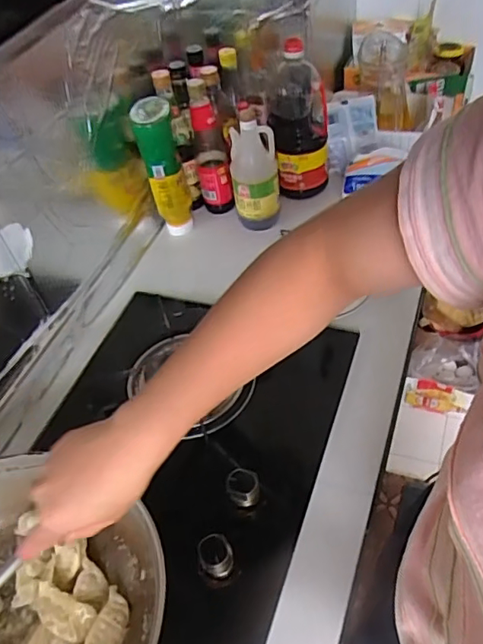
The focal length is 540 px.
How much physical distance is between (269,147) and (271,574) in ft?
2.380

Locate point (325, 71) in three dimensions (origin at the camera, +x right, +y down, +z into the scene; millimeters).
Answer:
(187, -541, 1227)

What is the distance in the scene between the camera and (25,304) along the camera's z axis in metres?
0.818

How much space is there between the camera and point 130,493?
0.411 meters

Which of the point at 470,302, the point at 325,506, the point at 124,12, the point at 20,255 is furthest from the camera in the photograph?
the point at 124,12

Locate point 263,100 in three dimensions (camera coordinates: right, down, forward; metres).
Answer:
(0.045, -0.407, 1.050)

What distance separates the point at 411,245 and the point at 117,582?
1.520 ft

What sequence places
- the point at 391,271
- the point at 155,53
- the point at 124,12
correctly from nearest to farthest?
1. the point at 391,271
2. the point at 124,12
3. the point at 155,53

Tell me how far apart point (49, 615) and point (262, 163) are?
0.765m

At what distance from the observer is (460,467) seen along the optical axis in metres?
0.270

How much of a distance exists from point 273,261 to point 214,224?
0.674 meters

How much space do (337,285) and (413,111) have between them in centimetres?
88.3

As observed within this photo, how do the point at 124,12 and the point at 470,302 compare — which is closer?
the point at 470,302

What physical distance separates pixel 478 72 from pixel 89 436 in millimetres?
1160

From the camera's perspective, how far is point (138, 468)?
410 millimetres

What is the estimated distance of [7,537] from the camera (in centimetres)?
60.8

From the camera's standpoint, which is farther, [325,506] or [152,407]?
[325,506]

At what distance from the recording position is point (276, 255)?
16.90 inches

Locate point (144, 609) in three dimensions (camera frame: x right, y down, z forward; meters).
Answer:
(-0.098, 0.289, 0.528)

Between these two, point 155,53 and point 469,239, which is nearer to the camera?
point 469,239

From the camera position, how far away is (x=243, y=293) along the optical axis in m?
0.417

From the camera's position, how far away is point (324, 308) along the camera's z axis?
427 mm

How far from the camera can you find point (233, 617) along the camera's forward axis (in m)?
0.830
